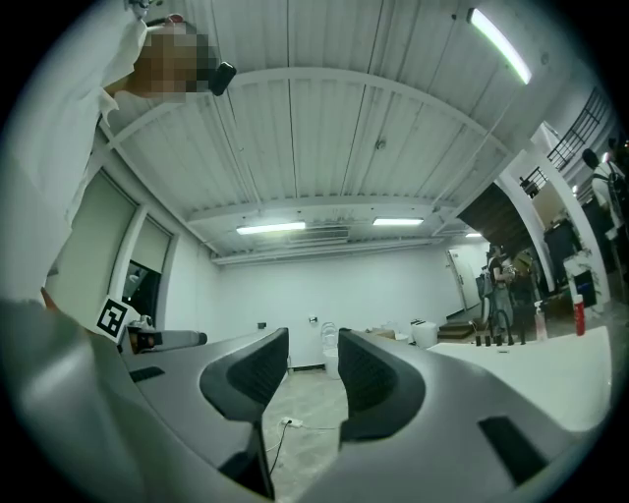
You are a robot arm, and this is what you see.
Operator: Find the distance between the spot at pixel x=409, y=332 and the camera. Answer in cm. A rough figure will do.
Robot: 311 cm
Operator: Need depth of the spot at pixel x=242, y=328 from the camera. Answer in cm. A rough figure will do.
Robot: 298 cm
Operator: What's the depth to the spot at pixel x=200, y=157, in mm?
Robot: 1409 mm
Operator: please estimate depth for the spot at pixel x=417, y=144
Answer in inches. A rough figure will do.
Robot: 60 in
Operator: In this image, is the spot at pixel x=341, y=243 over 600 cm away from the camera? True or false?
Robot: false
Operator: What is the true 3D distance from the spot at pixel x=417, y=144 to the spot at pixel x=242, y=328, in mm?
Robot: 4627 mm
